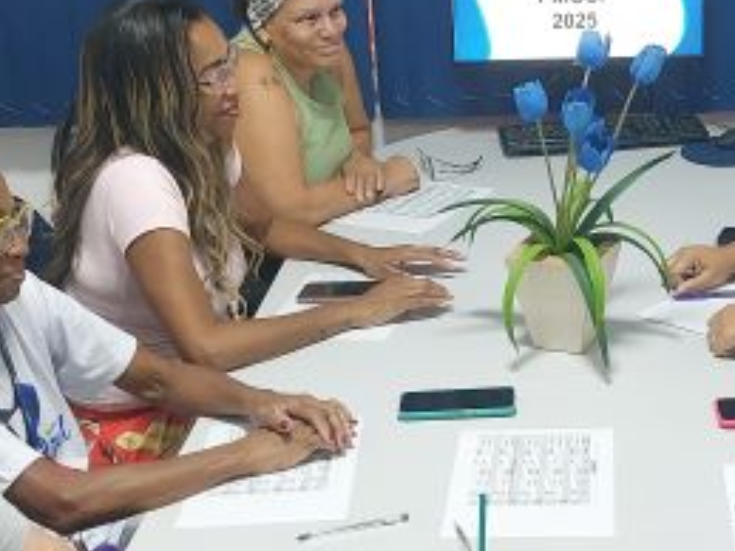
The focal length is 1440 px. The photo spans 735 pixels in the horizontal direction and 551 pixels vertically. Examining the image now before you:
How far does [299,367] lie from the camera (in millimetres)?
2227

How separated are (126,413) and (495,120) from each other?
5.57 ft

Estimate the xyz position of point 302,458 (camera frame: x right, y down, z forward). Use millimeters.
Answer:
(-83, 238, 1885)

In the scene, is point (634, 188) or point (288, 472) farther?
point (634, 188)

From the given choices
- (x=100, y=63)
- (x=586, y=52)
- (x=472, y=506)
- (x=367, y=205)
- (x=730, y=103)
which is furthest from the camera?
(x=730, y=103)

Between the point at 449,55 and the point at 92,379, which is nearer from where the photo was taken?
the point at 92,379

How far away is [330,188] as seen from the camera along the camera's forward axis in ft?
10.0

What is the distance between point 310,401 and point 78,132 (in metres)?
0.84

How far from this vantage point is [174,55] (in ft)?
8.23

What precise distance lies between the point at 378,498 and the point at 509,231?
1147 millimetres

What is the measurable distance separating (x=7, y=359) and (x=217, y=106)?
0.77m

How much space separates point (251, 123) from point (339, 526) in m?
1.41

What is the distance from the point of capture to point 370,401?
2.05 metres

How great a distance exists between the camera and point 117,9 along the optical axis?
8.31 ft

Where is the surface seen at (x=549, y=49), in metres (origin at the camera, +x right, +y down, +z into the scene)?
(0.45, -0.56, 3.54)

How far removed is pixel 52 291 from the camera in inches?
85.6

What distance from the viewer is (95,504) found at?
188 centimetres

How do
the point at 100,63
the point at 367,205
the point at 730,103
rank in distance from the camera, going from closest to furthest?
the point at 100,63
the point at 367,205
the point at 730,103

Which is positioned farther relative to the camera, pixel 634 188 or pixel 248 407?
pixel 634 188

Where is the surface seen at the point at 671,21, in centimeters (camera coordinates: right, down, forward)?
(75, -62, 348)

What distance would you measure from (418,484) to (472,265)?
0.88m

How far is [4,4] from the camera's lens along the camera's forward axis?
370cm

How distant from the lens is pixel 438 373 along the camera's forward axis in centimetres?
213
